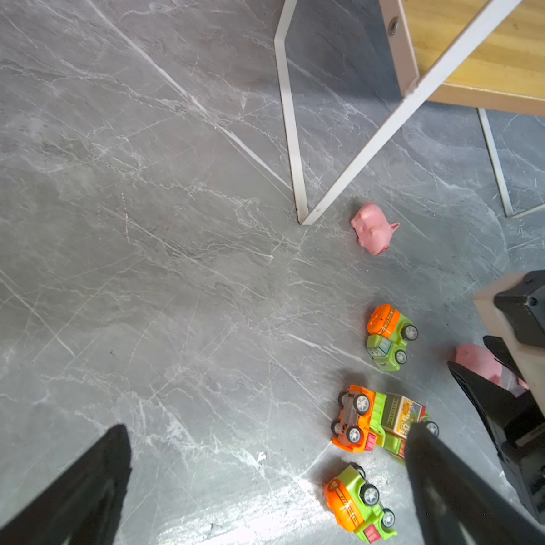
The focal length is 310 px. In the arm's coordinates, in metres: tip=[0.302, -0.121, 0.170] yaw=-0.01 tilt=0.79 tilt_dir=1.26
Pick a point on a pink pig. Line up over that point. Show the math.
Pink pig: pixel (369, 222)
Spot straight below the gripper: (212, 393)
Gap right in the picture ≈ 0.136 m
Gap up in the picture ≈ 0.141 m
Picture right, in the arm's axes = (cos(yaw), sin(yaw)) = (cos(-0.01), sin(-0.01)) = (1.000, -0.010)
Picture up, in the arm's axes = (-sin(yaw), cos(yaw)) = (0.010, 1.000)
Move = gap right · picture right + gap up · picture up = 0.136 · (1.000, -0.010) + 0.141 · (0.010, 1.000) = (0.137, 0.140) m
Target = tip + move = (0.302, -0.121) + (0.137, 0.140) = (0.439, 0.019) m
Length of the move = √(0.137² + 0.140²) = 0.196 m
Lined up before moving (within 0.02 m)? 0.196 ≥ 0.02, so no
